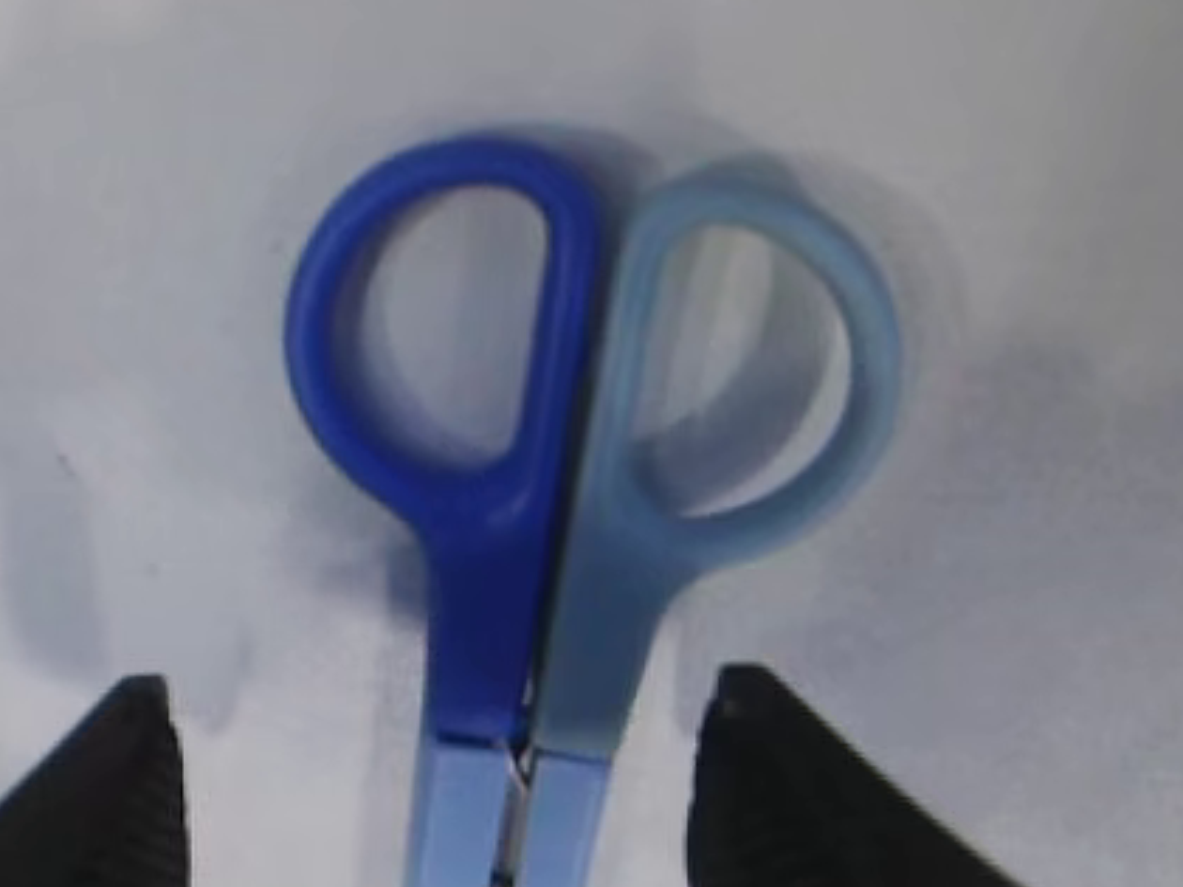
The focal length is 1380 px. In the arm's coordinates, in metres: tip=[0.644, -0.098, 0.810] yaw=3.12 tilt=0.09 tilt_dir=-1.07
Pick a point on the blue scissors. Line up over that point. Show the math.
Blue scissors: at (536, 646)
Going straight down, the gripper lands at: (430, 676)
Offset right in the image ≈ 0.010 m
Offset up in the image ≈ 0.002 m
Image right, in the arm's axes = (cos(yaw), sin(yaw)) = (cos(3.12), sin(3.12)) = (-1.000, 0.022)
Image up, in the arm's axes = (-sin(yaw), cos(yaw)) = (-0.022, -1.000)
Move = offset right × image right + offset up × image up = 0.010 × (-1.000, 0.022) + 0.002 × (-0.022, -1.000) = (-0.010, -0.002) m
Target = tip + move = (0.644, -0.098) + (-0.010, -0.002) = (0.634, -0.100) m
Distance to move = √((-0.010)² + (-0.002)²) = 0.010 m
Lined up before the move (within 0.02 m)? 0.010 < 0.02, so yes
